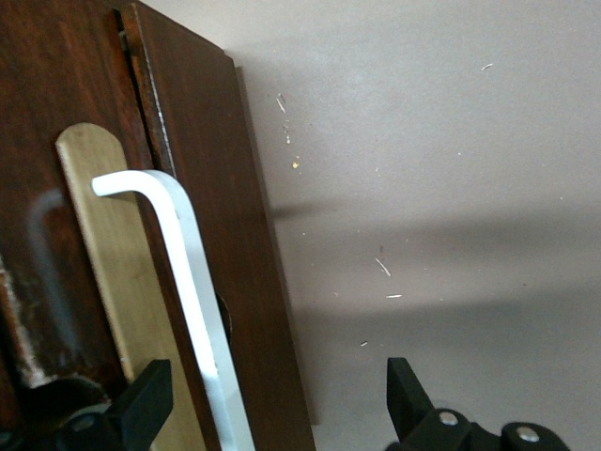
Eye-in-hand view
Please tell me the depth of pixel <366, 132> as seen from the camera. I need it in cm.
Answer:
25.5 cm
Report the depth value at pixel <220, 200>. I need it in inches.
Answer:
8.3 in
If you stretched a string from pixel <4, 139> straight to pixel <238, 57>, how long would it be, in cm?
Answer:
19.5 cm
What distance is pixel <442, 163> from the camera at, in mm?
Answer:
246 mm
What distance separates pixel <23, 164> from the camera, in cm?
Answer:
11.1 cm
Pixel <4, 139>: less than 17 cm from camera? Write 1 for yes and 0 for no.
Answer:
1
